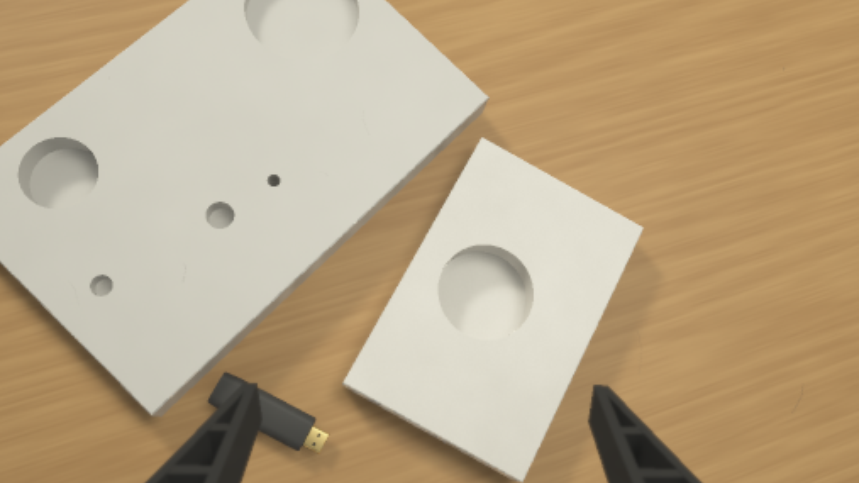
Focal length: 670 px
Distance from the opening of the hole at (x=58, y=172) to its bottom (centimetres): 1.0 centimeters
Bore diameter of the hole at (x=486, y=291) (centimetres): 3.8 centimeters
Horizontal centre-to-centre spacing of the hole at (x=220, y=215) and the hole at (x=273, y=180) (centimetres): 2.4 centimeters
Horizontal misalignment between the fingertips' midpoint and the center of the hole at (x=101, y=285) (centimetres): 11.4 centimeters
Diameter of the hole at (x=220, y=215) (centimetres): 1.0 centimeters
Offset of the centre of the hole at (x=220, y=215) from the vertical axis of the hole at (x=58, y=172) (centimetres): 6.0 centimeters
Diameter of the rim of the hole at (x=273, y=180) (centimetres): 0.5 centimeters
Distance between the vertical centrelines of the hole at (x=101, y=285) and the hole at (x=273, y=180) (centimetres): 7.2 centimeters
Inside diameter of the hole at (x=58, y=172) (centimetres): 2.8 centimeters
